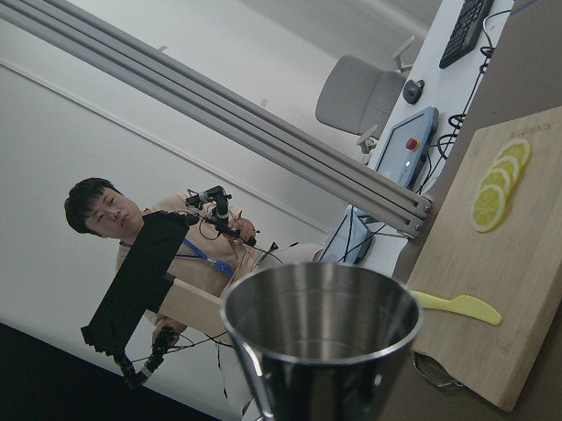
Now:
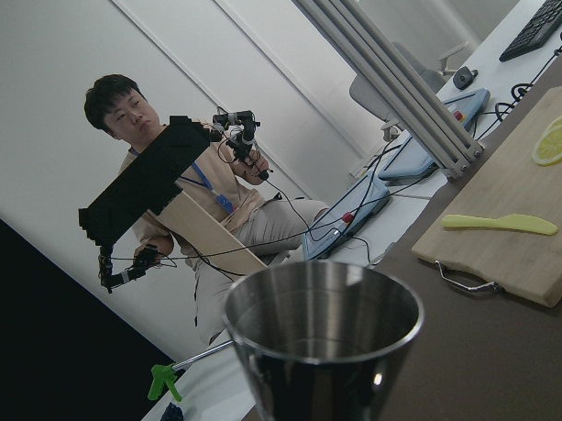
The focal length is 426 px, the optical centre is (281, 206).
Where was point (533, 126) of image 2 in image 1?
[468, 179]
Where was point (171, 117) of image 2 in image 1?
[144, 217]
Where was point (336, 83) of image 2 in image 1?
[303, 107]
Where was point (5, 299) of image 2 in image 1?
[47, 409]
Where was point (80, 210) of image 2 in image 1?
[82, 329]
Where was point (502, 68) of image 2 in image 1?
[444, 76]
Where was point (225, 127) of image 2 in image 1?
[199, 208]
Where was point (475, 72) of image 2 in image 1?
[421, 82]
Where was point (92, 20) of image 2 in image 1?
[55, 120]
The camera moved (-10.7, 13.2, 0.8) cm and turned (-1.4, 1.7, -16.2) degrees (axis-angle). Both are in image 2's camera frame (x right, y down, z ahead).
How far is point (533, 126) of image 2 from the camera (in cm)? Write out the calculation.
Same point in image 1: (468, 179)
Lens distortion: small
With the camera's turn undone = (468, 179) rotated by (1.4, -1.7, 16.2) degrees = (455, 220)
Parallax in y = 220 - 126 = 94 px
Pixels from centre = 220 - 206 = 14 px
Depth = (focal length · move down - pixels from centre · move ahead) / parallax = (426 · 13.2 - 14 · 0.8) / 94 = (5623.2 - 11.2) / 94 = 5612 / 94 = 59.7 cm
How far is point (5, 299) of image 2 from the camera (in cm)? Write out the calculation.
Same point in image 1: (47, 409)
Lens distortion: small
With the camera's turn undone = (47, 409) rotated by (1.4, -1.7, 16.2) degrees = (-14, 325)
Parallax in y = 325 - 299 = 26 px
Pixels from centre = 325 - 206 = 119 px
Depth = (focal length · move down - pixels from centre · move ahead) / parallax = (426 · 13.2 - 119 · 0.8) / 26 = (5623.2 - 95.2) / 26 = 5528 / 26 = 212.6 cm
